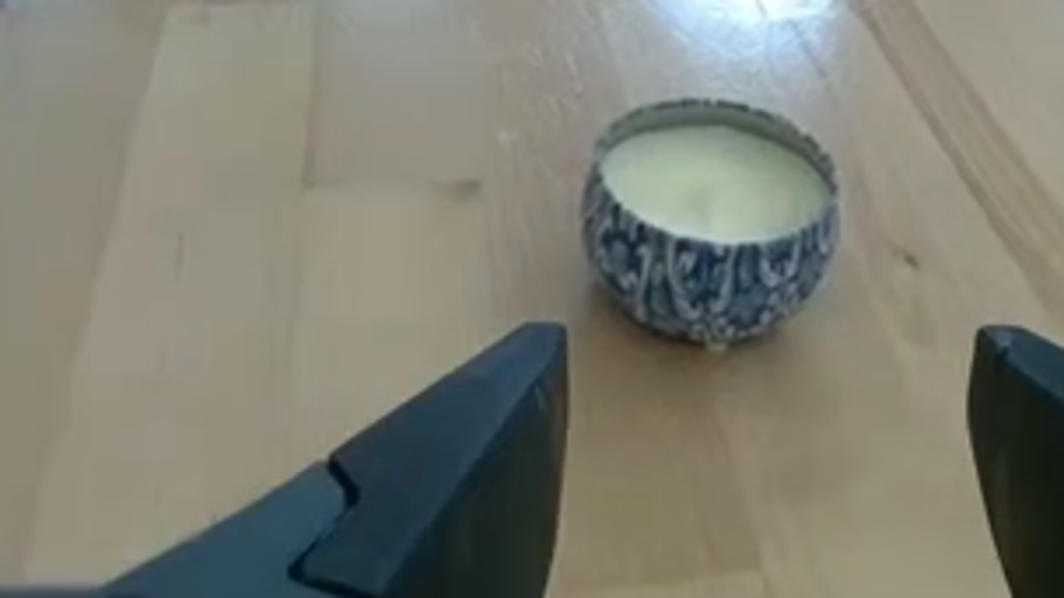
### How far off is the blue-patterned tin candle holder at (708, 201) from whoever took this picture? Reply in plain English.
10.7 in or so.

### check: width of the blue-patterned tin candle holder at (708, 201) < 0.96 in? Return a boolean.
false

